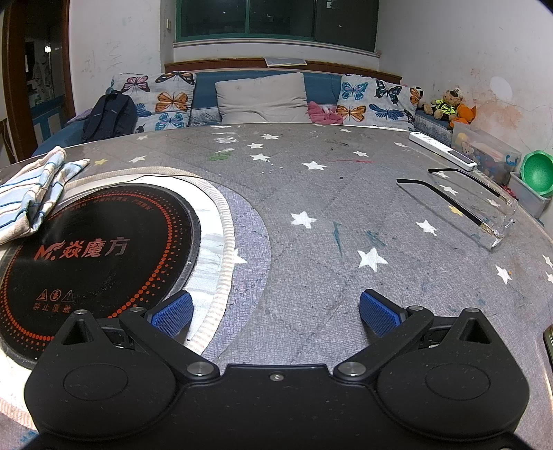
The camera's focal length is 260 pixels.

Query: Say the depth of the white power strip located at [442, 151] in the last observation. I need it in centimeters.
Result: 40.9
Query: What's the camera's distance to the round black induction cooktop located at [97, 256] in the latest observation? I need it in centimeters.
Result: 18.0
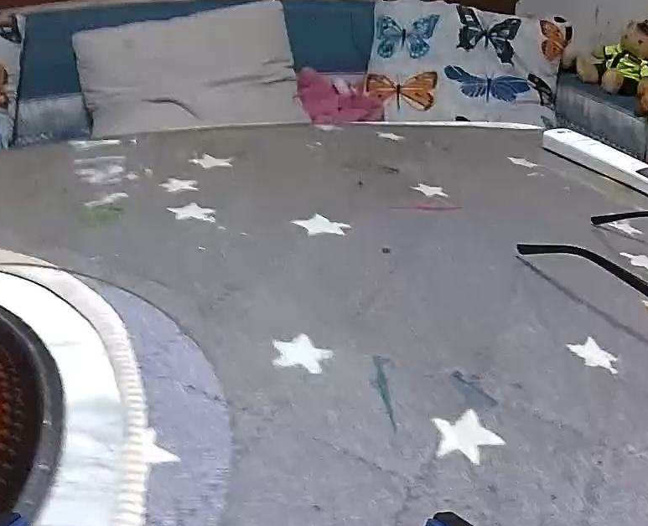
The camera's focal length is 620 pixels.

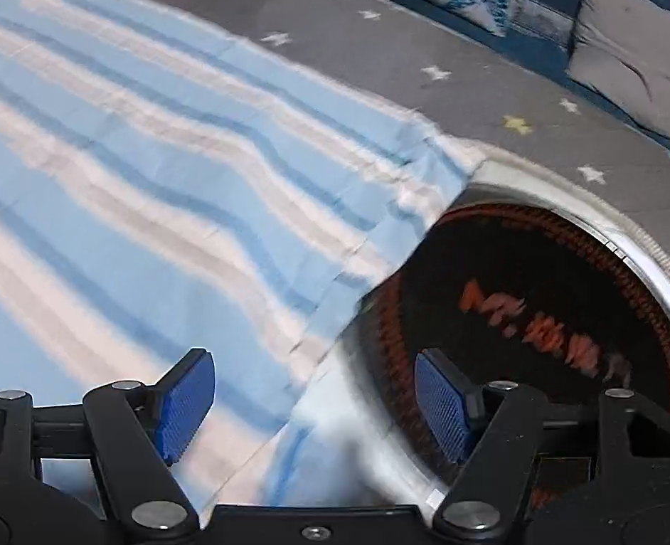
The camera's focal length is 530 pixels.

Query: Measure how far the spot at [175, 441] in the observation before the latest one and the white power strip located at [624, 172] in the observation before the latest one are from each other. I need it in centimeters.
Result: 44.3
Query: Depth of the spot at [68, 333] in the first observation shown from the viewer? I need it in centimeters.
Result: 6.0
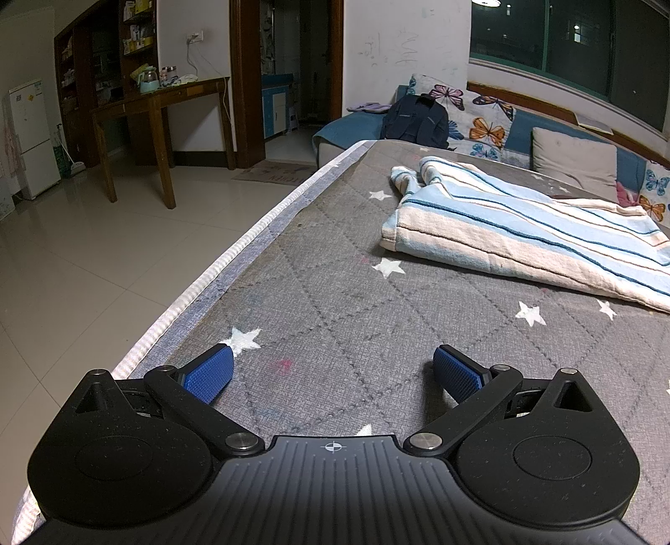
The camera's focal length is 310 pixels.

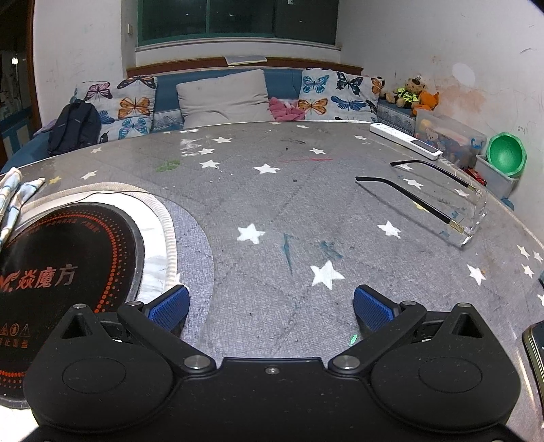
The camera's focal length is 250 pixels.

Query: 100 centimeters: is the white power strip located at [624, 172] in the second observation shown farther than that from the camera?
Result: No
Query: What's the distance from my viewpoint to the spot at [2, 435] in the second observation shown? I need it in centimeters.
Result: 18.4
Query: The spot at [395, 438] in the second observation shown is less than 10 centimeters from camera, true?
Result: No
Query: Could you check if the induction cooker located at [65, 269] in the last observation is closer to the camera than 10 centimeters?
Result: No
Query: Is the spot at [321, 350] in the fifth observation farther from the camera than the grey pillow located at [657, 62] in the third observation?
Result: No
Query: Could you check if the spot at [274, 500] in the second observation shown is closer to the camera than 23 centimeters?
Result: Yes
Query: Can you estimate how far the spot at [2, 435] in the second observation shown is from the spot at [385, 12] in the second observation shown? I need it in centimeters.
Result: 187.2
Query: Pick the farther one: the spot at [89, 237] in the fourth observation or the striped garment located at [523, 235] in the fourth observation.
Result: spot at [89, 237] in the fourth observation
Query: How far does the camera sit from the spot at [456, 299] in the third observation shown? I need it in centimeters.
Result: 26.9
